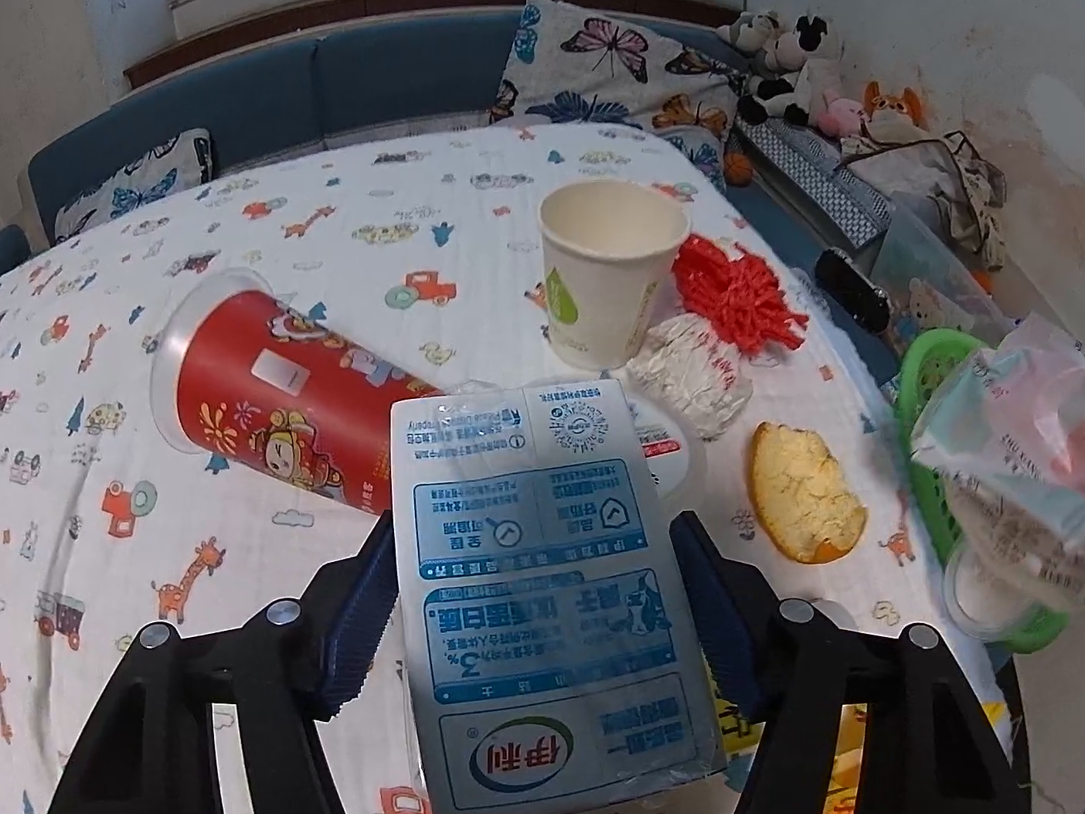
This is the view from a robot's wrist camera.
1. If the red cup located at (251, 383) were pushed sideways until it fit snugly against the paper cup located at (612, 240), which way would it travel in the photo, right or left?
right
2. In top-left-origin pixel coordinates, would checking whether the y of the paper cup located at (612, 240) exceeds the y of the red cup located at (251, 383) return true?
no
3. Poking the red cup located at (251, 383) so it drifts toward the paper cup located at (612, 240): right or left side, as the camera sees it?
left
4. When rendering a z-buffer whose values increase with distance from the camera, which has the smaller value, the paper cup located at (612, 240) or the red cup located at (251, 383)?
the red cup
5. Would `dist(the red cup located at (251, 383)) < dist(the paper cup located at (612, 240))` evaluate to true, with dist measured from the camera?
yes
